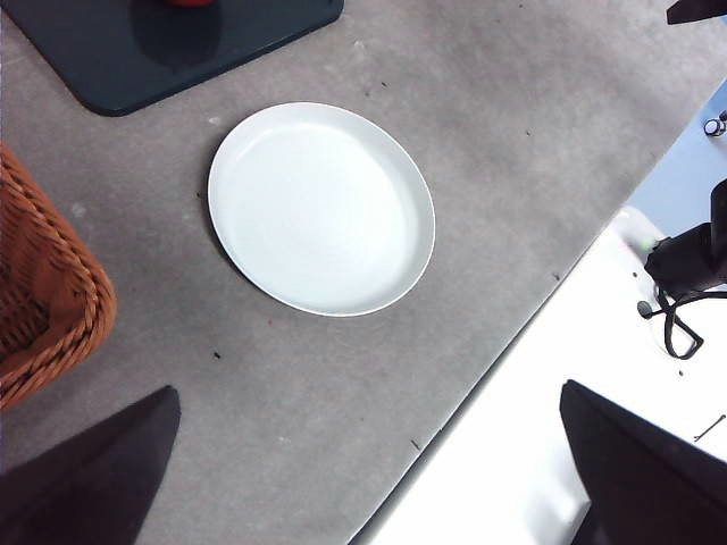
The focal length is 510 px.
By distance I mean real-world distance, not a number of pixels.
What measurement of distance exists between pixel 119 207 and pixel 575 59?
544mm

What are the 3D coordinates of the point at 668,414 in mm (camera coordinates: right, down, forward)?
(280, 134, 489)

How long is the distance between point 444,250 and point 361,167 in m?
0.10

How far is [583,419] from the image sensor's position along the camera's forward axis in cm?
10.9

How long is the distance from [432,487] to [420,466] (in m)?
0.02

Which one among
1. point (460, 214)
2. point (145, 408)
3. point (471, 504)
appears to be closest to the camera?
point (145, 408)

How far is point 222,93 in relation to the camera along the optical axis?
16.90 inches

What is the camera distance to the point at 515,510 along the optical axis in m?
0.40

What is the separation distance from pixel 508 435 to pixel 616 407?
1.101 ft

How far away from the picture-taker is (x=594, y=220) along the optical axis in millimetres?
545

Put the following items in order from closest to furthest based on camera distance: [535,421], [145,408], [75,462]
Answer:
[75,462], [145,408], [535,421]

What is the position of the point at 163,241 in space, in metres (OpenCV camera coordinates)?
(-0.149, -0.023, 0.369)

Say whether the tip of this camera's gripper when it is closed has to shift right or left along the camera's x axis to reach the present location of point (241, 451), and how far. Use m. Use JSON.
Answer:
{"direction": "left", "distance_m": 0.087}

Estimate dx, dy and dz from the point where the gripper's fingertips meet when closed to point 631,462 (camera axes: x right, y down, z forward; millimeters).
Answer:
(45, 4, -31)

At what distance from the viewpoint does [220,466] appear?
335 millimetres

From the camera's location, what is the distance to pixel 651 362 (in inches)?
19.83

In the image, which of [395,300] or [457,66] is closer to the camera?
[395,300]

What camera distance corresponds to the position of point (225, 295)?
0.37m

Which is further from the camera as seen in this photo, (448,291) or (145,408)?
(448,291)

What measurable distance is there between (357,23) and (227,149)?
21.4 centimetres

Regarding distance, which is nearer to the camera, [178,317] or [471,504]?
[178,317]

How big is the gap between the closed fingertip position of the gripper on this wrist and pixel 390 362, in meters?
0.28

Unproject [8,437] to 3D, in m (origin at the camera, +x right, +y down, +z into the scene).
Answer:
(-0.210, 0.095, 0.298)

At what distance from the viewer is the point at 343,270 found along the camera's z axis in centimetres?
41.2

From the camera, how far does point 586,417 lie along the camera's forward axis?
0.11 metres

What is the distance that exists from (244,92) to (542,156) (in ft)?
1.02

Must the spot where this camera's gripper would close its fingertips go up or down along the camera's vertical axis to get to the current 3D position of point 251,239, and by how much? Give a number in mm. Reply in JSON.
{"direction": "up", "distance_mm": 55}
